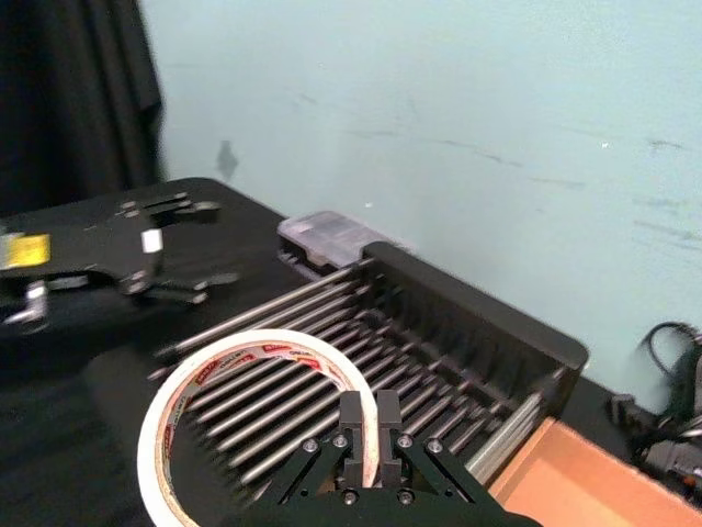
### Could you tell me how far apart the white tape seen at [255, 387] and the point at [374, 158] really are?
A. 150.8 cm B. 88.6 cm C. 52.0 cm D. 30.5 cm
D. 30.5 cm

### Report the point-to-point distance between the point at [509, 54] and the point at [230, 98].
A. 35.5 cm B. 25.0 cm C. 71.9 cm D. 50.5 cm
D. 50.5 cm

### How much distance separates the camera from the white tape seen at [255, 387]?
A. 18.5 cm B. 69.3 cm C. 133.8 cm D. 35.8 cm
D. 35.8 cm

